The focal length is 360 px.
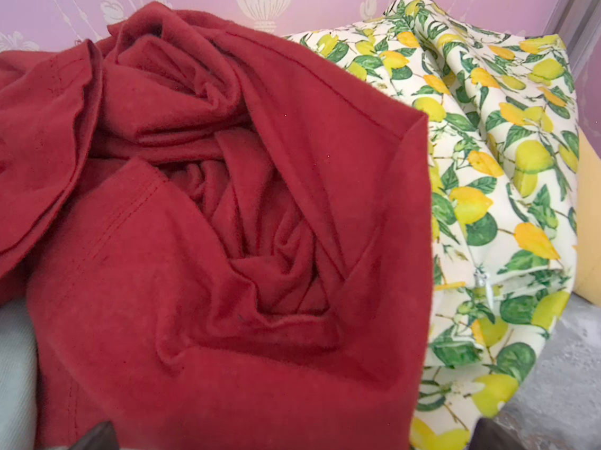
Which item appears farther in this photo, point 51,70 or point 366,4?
point 366,4

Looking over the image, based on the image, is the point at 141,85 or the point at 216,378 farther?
the point at 141,85

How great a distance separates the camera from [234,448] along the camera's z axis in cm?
11.1

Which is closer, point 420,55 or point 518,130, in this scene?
point 518,130

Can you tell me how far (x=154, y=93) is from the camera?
0.579ft

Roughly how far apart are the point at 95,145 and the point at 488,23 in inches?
16.44

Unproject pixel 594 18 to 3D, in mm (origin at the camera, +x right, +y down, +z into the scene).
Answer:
(297, -195, 375)

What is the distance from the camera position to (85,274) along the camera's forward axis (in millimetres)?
144

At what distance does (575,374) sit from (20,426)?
26.4 cm

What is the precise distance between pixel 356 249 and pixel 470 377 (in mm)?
78

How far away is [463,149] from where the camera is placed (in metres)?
0.216

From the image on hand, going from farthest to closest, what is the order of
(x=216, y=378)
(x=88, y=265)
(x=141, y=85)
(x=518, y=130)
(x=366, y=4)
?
(x=366, y=4), (x=518, y=130), (x=141, y=85), (x=88, y=265), (x=216, y=378)

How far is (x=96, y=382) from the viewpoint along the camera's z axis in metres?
0.129

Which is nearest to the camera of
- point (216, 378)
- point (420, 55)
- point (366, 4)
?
point (216, 378)

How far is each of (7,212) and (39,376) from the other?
7.2cm

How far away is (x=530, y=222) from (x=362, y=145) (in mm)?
105

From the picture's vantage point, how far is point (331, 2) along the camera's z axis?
0.378 m

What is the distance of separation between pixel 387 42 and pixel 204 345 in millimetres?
256

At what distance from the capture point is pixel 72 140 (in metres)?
0.161

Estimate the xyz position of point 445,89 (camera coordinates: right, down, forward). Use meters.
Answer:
(0.103, -0.090, 0.260)

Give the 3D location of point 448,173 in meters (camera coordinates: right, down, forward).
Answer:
(0.086, -0.028, 0.211)

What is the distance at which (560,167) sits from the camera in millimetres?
215

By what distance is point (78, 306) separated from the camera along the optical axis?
140 millimetres
